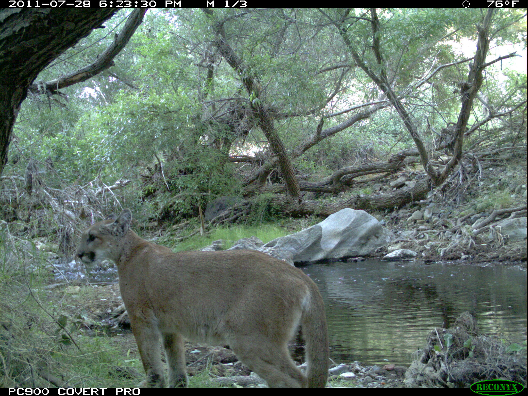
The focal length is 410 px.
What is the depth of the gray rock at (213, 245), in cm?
517.8
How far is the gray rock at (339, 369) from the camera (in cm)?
365.4
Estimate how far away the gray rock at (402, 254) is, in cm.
421.5
